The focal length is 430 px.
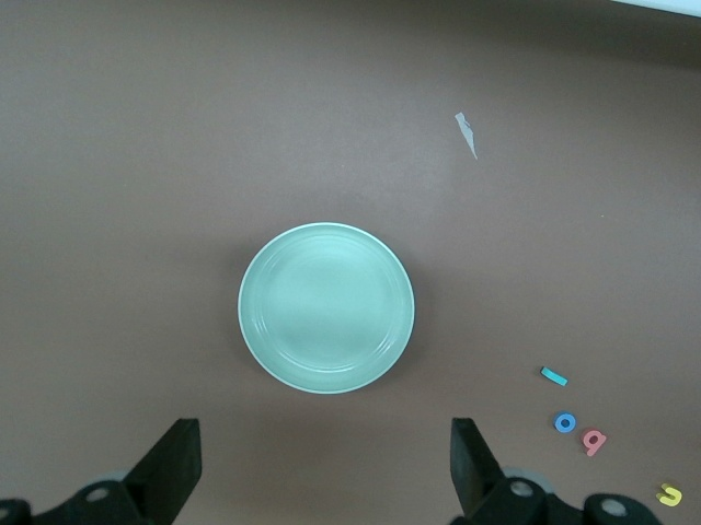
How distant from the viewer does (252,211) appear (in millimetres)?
488

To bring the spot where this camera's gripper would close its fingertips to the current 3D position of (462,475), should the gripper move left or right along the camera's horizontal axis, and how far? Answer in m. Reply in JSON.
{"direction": "right", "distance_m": 0.045}

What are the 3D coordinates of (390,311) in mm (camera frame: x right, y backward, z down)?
(43, -495, 51)

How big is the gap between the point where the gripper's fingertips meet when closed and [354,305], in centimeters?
33.4

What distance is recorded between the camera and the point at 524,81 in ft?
1.525

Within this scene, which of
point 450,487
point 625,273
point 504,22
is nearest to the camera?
point 504,22

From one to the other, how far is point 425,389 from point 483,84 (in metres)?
0.360

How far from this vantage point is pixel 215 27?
458mm

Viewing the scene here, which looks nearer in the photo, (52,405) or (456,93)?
(456,93)

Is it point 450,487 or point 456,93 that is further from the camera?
point 450,487

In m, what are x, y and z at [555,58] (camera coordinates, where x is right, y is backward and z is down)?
(0.221, -0.461, -0.229)

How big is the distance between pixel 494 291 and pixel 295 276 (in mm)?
235

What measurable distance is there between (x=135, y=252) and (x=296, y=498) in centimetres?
36.7

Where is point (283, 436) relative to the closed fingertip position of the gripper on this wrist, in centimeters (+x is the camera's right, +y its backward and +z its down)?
(-7.8, -36.4, 15.0)

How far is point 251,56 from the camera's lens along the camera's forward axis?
462 mm

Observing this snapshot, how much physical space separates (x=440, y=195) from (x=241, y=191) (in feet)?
0.746

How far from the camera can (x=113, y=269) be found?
1.635ft

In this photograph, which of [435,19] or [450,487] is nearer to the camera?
[435,19]

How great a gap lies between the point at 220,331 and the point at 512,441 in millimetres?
384

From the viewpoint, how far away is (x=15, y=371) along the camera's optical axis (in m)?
0.517

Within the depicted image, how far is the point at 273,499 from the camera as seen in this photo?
541 mm

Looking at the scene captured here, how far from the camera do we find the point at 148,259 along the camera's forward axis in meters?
0.497

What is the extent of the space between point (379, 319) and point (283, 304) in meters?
0.114

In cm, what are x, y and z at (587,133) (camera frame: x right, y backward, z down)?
(26.2, -47.3, -15.0)

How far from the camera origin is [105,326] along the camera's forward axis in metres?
0.509

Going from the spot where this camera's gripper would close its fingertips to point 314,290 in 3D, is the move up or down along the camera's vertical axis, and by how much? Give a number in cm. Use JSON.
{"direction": "up", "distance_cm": 3.5}

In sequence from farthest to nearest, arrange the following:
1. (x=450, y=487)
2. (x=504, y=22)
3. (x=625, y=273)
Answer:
(x=450, y=487) > (x=625, y=273) > (x=504, y=22)
